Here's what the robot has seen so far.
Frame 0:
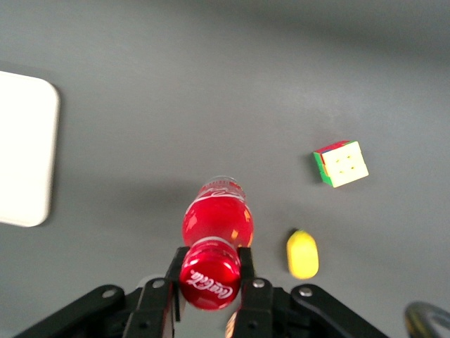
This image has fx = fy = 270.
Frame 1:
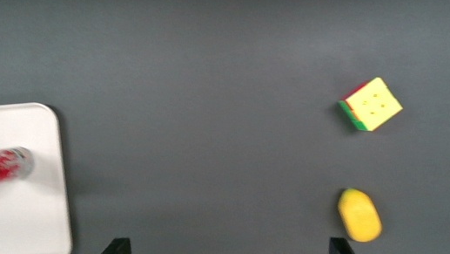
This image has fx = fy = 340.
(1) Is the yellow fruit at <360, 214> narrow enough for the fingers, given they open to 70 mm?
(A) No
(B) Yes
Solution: (B) Yes
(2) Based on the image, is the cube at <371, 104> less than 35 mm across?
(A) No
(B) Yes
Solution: (A) No
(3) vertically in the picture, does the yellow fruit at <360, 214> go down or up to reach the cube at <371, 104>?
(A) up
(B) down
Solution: (A) up
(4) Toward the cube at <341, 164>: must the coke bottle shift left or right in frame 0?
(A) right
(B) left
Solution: (A) right
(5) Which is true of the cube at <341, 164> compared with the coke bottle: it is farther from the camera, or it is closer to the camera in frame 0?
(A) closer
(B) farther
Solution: (B) farther
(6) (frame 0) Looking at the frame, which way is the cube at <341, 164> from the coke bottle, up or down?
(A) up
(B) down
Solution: (A) up
